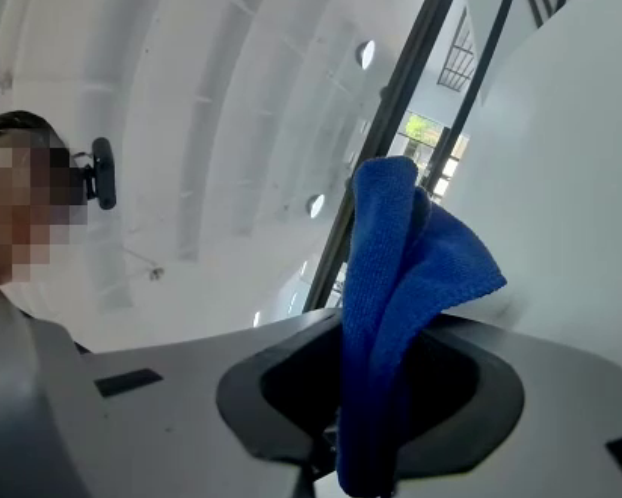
1. Now determine: the cloth @ (400, 272) or the surface at (483, 38), which is farther from the camera?
surface at (483, 38)
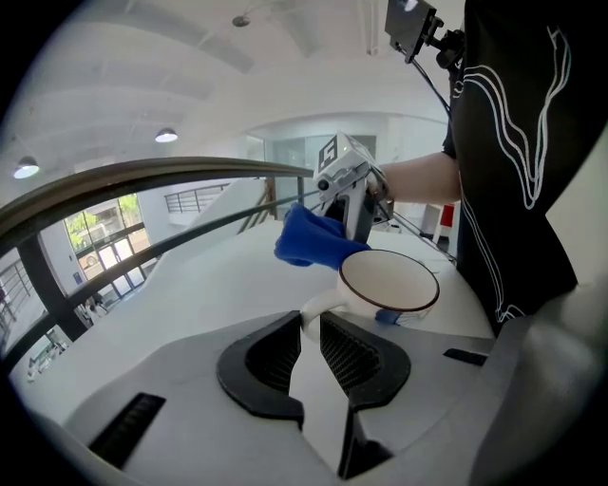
2. Now determine: the blue terry cloth @ (313, 236) or the white table @ (189, 285), which is farther from the camera?
white table
